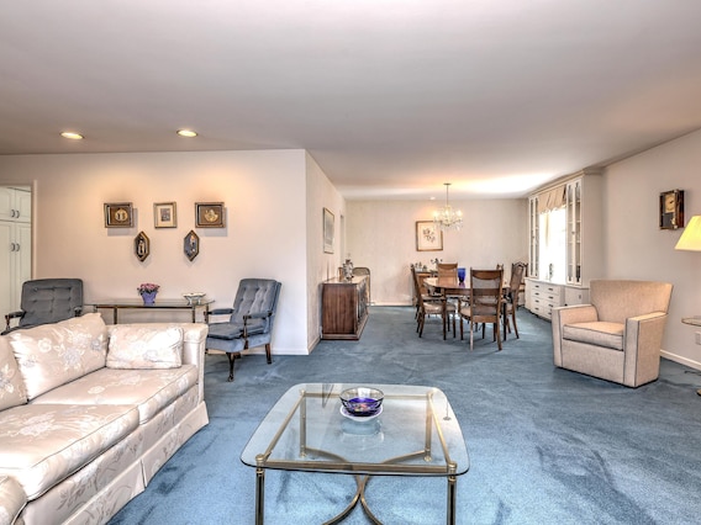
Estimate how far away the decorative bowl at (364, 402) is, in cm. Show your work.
Opposite edges: (339, 398), (384, 398)
True span ≈ 22.2 cm
Apparent span = 384 - 339 = 45 px
Focal length ≈ 390 px
Distance = focal length · true span / apparent span = 390 · 22.2 / 45 = 192.4 cm
